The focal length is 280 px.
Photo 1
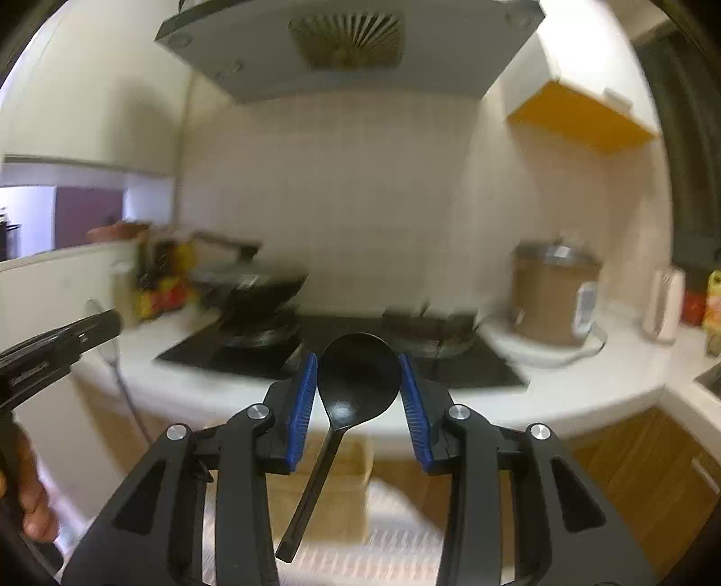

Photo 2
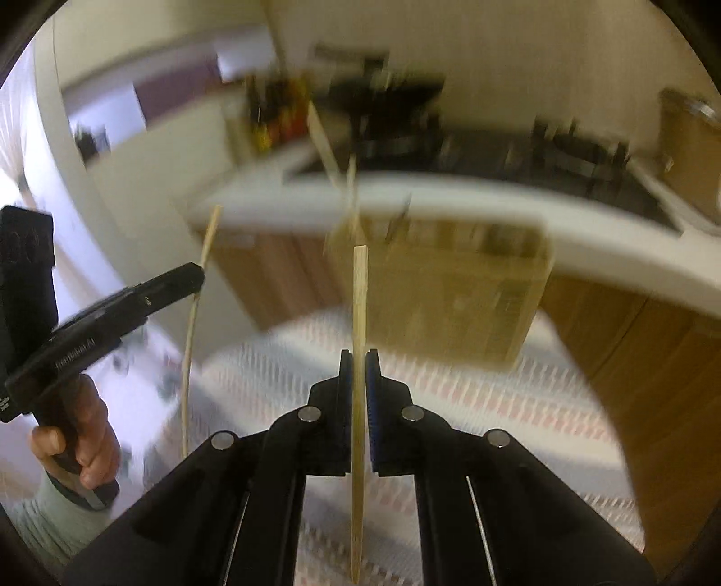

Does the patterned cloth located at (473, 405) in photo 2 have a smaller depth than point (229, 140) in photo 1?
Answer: yes
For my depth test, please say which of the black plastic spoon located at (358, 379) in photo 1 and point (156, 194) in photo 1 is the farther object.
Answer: point (156, 194) in photo 1
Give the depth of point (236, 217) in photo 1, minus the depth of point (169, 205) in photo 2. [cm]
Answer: 30
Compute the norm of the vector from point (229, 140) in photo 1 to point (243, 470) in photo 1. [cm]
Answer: 109
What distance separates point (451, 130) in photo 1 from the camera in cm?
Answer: 78
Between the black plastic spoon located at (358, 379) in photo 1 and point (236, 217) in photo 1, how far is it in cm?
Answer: 94
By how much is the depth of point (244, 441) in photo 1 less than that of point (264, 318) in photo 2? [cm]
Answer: 81
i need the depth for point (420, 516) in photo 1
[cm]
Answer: 28
